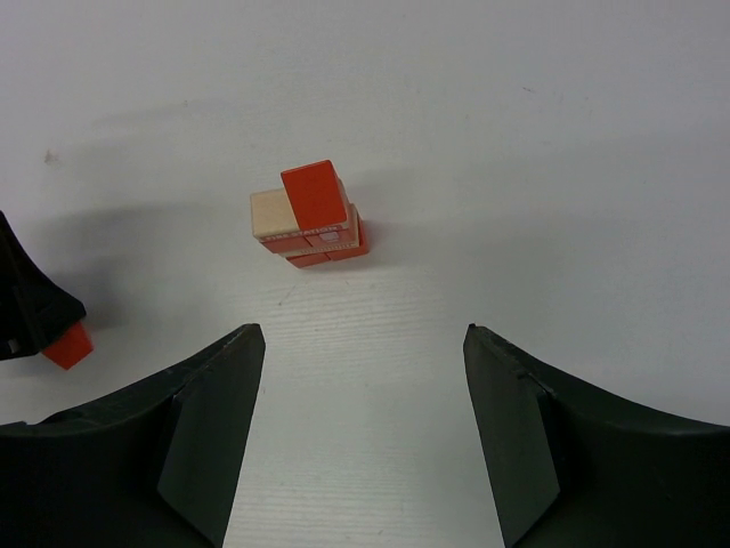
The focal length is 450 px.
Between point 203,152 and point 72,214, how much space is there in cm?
13.4

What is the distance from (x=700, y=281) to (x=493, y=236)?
0.145 m

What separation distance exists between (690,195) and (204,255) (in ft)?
1.237

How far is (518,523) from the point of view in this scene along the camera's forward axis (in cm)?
9.6

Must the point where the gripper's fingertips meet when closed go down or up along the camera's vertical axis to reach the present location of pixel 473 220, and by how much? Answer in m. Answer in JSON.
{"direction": "up", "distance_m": 0.060}

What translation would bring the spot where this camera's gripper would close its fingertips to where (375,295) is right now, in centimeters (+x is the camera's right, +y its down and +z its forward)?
(1.1, -0.3, 19.7)

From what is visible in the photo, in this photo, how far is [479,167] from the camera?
35.3 cm

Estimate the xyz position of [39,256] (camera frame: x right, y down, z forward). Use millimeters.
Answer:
(-290, -14, 401)

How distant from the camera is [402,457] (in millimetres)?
319

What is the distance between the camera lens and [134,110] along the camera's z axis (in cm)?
41.7

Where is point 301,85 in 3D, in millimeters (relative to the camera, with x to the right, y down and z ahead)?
(-52, -165, 394)

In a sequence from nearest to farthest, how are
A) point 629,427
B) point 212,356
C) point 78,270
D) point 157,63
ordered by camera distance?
point 629,427
point 212,356
point 78,270
point 157,63

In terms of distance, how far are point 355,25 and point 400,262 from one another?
22.1cm

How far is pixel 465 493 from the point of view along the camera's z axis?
30.8 centimetres

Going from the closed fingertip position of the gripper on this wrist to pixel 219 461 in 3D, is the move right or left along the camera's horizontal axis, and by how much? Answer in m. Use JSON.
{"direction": "left", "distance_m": 0.034}

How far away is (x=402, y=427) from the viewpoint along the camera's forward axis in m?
0.323

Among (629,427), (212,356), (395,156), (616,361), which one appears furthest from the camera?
(395,156)

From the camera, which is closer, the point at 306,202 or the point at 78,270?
the point at 306,202

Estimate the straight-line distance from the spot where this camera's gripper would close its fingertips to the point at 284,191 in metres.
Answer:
0.155

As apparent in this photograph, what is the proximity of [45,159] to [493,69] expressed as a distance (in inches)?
16.42

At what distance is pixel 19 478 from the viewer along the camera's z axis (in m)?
0.050

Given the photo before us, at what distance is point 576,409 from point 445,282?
26.5 centimetres

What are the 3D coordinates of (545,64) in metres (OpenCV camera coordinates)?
(0.151, -0.169, 0.363)

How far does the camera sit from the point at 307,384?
340 mm

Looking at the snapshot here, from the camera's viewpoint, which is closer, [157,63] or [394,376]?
[394,376]

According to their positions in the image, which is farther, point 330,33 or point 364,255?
point 330,33

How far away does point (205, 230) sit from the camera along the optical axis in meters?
0.379
